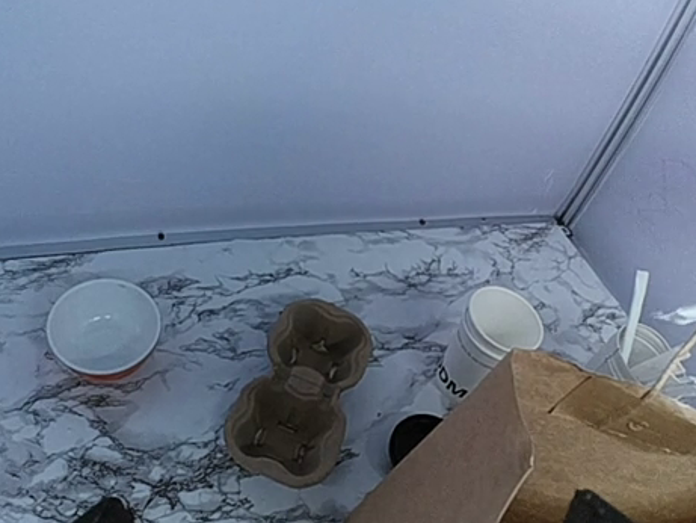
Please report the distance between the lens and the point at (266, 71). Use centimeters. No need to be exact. Somewhere near 55 cm.
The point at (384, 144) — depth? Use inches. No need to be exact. 27 in.
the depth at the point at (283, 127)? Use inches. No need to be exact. Looks like 24 in.
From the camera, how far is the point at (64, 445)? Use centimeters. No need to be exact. About 42 cm from the camera.
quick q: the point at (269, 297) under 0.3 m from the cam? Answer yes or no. No.
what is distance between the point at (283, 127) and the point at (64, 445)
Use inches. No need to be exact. Around 17 in.
